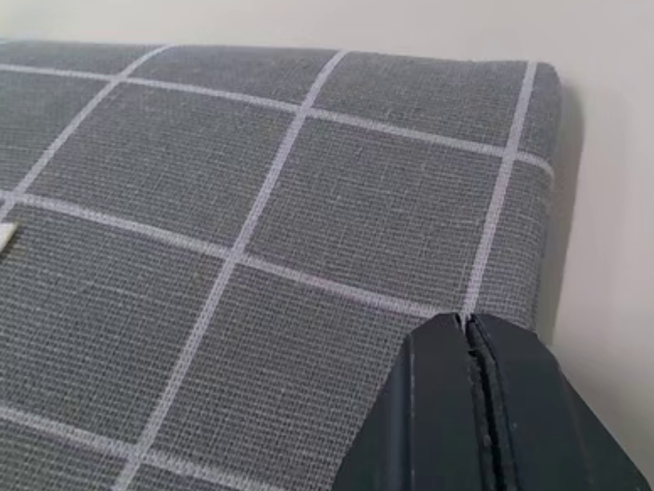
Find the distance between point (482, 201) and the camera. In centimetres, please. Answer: 11.2 cm
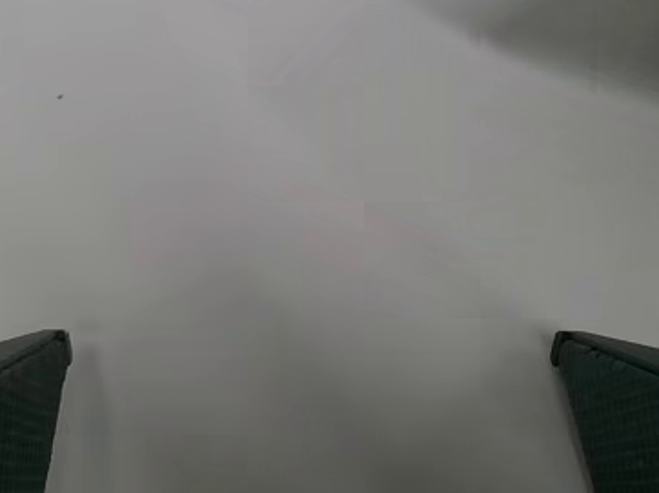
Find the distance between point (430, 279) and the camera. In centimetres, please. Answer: 11.4 cm
